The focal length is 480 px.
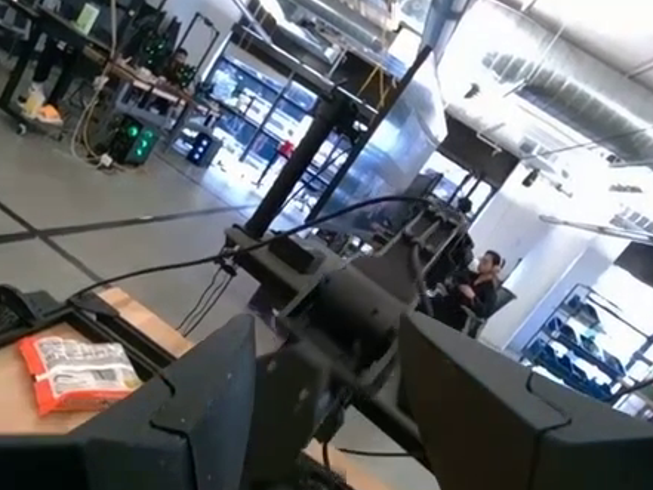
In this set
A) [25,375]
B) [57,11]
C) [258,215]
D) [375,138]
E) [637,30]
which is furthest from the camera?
[57,11]

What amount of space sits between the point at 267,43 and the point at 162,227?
262.2 cm

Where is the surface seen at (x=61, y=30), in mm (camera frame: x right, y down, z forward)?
(-2212, -1794, 3775)

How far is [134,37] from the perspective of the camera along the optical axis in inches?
170.60

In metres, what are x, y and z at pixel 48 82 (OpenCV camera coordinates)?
(-2.475, -1.450, 4.015)

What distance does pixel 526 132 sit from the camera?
5.03m

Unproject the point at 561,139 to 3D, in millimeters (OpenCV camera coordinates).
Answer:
(2253, -1014, 4847)

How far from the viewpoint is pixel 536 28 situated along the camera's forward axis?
409.9 cm

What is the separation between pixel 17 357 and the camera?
0.54 m

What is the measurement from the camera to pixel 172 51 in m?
4.71

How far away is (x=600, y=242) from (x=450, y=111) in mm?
1986

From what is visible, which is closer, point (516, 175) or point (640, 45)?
point (640, 45)

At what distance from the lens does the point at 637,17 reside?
3501 millimetres

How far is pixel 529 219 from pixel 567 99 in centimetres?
133.2

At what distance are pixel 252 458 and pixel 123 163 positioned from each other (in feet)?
16.06

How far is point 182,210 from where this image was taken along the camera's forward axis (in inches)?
178.36

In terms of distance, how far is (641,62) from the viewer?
12.479 feet

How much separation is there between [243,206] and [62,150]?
198.4 cm

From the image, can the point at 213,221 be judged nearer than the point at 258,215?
No

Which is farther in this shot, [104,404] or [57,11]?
[57,11]

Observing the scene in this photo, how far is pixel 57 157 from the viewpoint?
377.0cm

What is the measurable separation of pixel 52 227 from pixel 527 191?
175.13 inches

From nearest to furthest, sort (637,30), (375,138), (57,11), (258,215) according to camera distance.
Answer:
1. (375,138)
2. (258,215)
3. (637,30)
4. (57,11)
